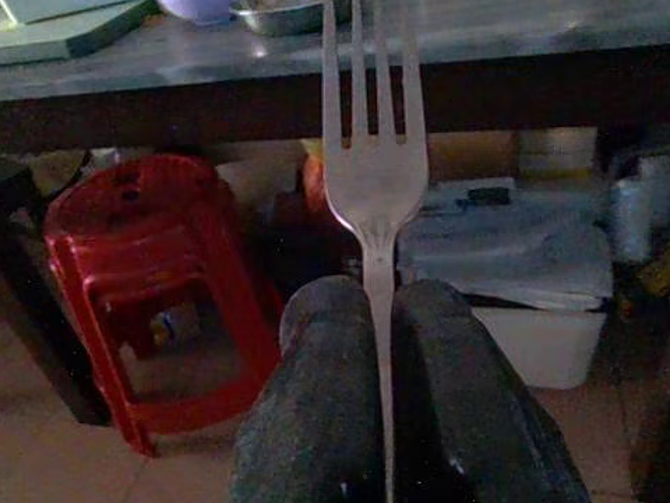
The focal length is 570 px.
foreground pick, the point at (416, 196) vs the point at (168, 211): The point at (416, 196)
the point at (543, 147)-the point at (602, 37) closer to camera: The point at (602, 37)
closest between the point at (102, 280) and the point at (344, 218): The point at (344, 218)
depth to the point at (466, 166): 107.5 cm
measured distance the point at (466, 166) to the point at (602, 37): 62.3 cm
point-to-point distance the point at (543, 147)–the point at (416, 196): 102.0 cm
